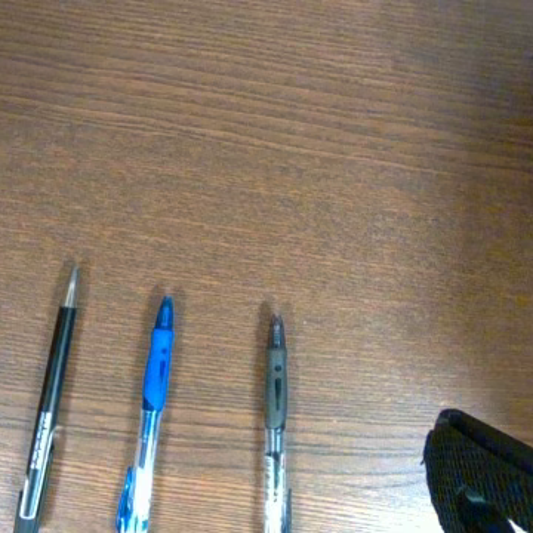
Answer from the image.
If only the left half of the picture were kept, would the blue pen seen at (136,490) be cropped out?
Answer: No
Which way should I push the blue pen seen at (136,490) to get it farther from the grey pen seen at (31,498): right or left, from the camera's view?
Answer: Right
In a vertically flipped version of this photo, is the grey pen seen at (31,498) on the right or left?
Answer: Left
